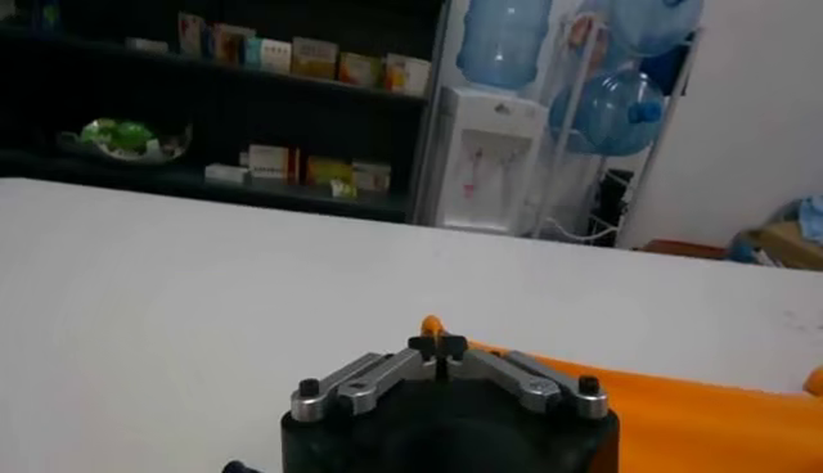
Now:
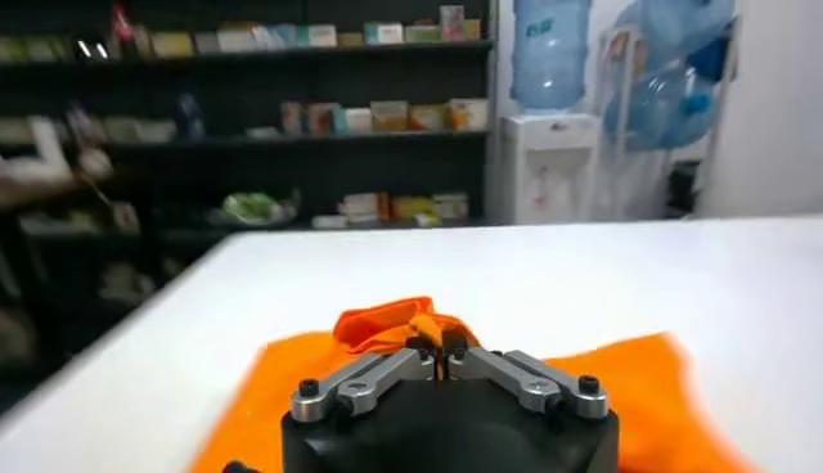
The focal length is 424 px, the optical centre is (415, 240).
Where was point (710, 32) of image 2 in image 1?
[671, 39]
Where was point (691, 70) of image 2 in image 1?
[643, 76]
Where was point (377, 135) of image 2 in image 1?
[296, 78]
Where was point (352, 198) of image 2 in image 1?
[259, 149]
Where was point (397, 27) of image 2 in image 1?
out of view
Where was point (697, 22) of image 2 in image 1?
[660, 25]
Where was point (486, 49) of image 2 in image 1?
[439, 2]
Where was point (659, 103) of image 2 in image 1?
[607, 105]
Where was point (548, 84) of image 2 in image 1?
[499, 58]
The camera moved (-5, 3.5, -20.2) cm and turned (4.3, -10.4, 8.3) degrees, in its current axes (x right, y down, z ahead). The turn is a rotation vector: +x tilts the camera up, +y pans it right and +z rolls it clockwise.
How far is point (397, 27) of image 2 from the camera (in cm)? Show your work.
In image 1: out of view, so can't triangulate
Estimated depth ≈ 158.0 cm
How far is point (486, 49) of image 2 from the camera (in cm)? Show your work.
In image 1: (439, 2)
Lens distortion: small
With the camera's turn undone = (439, 2) rotated by (-4.3, 10.4, -8.3) degrees = (483, 32)
Disparity in y = 32 - 49 = -17 px
Pixels from centre = 32 - 240 = -208 px
Depth = (focal length * move down - pixels from centre * move ahead) / disparity = (424 * 3.5 - (-208) * (-20.2)) / (-17) = (1484 - 4201.6) / (-17) = -2717.6 / (-17) = 159.9 cm
